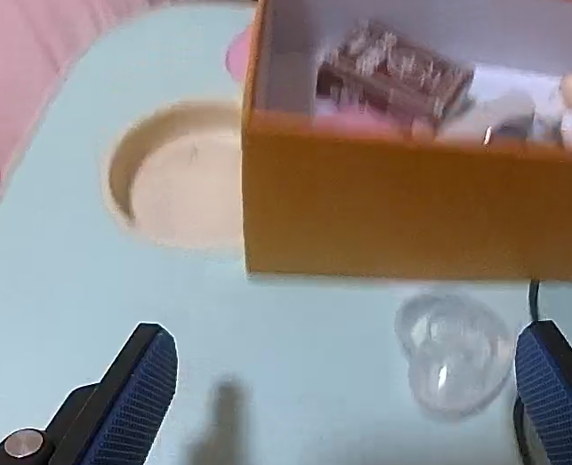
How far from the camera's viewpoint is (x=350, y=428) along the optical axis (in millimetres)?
148

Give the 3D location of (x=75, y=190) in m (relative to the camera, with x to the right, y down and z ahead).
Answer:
(-0.080, -0.015, 0.197)

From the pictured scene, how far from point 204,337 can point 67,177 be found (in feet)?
0.29

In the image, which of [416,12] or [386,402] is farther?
[416,12]

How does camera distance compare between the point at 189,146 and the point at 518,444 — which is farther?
the point at 189,146

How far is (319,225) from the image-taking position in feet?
0.50

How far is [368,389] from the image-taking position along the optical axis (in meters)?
0.16

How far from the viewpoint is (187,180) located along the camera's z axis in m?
0.22

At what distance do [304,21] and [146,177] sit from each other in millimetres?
95

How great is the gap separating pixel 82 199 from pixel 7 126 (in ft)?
0.63

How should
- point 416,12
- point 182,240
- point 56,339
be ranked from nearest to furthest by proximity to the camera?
point 56,339 < point 182,240 < point 416,12

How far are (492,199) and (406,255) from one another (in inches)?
1.36

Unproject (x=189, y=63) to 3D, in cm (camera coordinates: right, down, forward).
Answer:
(-4.7, -7.8, 24.5)

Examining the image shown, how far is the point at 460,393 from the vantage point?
154 mm

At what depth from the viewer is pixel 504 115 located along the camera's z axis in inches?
7.95

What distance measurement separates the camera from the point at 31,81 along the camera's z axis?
362mm

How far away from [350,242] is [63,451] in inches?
4.10

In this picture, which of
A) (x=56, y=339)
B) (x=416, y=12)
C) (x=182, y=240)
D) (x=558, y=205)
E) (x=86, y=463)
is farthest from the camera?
(x=416, y=12)

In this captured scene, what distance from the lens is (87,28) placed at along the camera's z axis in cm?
40.2

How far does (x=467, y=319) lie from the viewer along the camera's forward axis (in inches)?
6.67

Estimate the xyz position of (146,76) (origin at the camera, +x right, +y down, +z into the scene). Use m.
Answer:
(-0.065, -0.070, 0.238)

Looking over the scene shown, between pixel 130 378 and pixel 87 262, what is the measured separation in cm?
9.6
